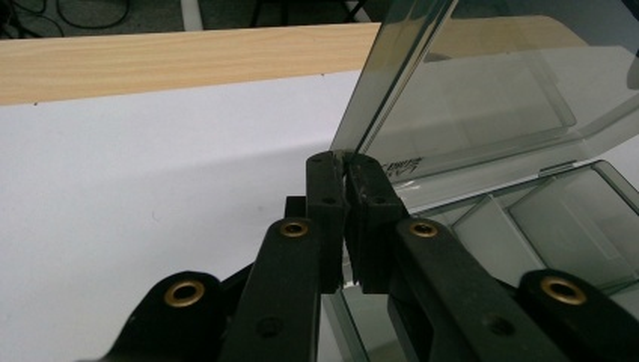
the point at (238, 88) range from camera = 25 centimeters.
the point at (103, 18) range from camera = 124 centimeters.
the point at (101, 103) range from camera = 22 centimeters.
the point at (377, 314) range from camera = 17 centimeters.
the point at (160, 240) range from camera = 17 centimeters.
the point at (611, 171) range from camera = 20 centimeters.
